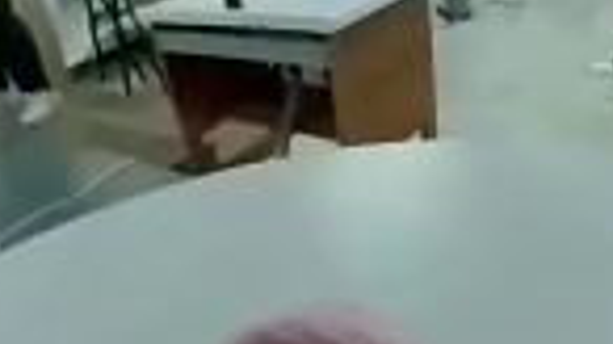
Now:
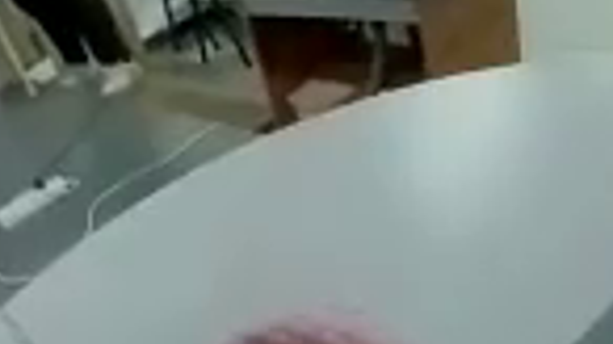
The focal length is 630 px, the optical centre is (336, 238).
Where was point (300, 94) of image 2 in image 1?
[216, 132]
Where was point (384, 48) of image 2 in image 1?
[299, 90]
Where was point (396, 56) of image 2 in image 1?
[311, 99]
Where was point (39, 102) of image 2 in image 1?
out of view
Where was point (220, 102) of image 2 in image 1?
[138, 136]
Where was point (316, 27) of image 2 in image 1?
[231, 68]
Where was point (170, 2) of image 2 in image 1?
[96, 30]
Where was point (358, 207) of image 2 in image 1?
[123, 321]
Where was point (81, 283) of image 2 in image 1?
out of view
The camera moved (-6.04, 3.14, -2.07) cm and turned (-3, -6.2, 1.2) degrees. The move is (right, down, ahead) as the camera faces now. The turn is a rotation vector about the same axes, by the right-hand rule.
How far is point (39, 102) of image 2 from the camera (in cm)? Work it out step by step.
Match in image 1: out of view, so can't triangulate
Depth by eye ≈ 270.3 cm
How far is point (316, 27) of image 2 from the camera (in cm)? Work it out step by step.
Match in image 1: (231, 68)
Lens distortion: too large to triangulate
Depth by eye ≈ 162.6 cm
